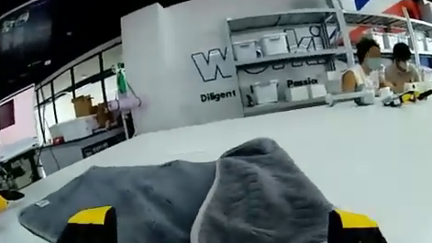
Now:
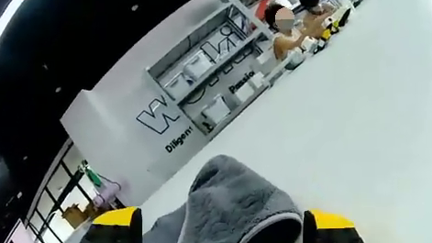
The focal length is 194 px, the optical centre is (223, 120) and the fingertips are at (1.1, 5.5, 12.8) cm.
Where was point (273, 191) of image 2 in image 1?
[330, 209]
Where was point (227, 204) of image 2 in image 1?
[275, 196]
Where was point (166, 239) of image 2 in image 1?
[182, 188]
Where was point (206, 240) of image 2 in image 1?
[241, 219]
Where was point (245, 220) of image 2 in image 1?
[294, 222]
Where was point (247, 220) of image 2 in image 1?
[297, 224]
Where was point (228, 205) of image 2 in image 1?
[277, 198]
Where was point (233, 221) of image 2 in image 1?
[278, 215]
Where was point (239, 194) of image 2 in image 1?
[290, 192]
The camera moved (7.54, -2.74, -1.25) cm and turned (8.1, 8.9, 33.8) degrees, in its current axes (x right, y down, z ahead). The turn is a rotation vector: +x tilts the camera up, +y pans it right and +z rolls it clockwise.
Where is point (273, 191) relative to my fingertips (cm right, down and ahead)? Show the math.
In image 1: (330, 209)
Lens distortion: too large to triangulate
Estimated depth ≈ 18.9 cm
Right of the camera ≈ 5.3 cm
Down from the camera ≈ 7.4 cm
Offset = (right, down, depth) − fingertips = (5.3, 7.4, 18.9) − (1.1, 5.5, 12.8) = (4.2, 1.9, 6.1) cm
Between the fingers? no
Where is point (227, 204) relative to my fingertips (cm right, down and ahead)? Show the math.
In image 1: (275, 196)
Lens distortion: too large to triangulate
Estimated depth ≈ 23.3 cm
Right of the camera ≈ 0.6 cm
Down from the camera ≈ 10.9 cm
Offset = (right, down, depth) − fingertips = (0.6, 10.9, 23.3) − (1.1, 5.5, 12.8) = (-0.5, 5.4, 10.5) cm
Between the fingers? no
